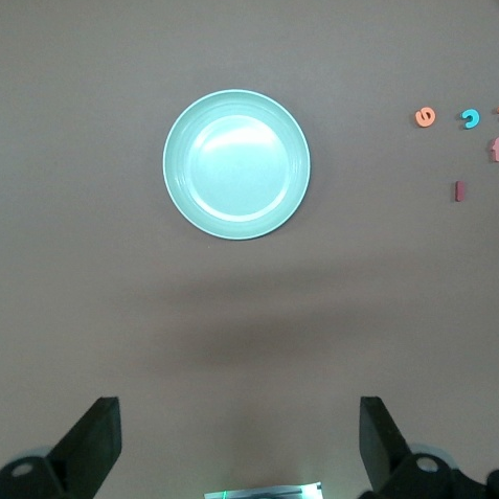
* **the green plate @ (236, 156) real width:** 20 cm
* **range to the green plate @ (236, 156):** 56 cm
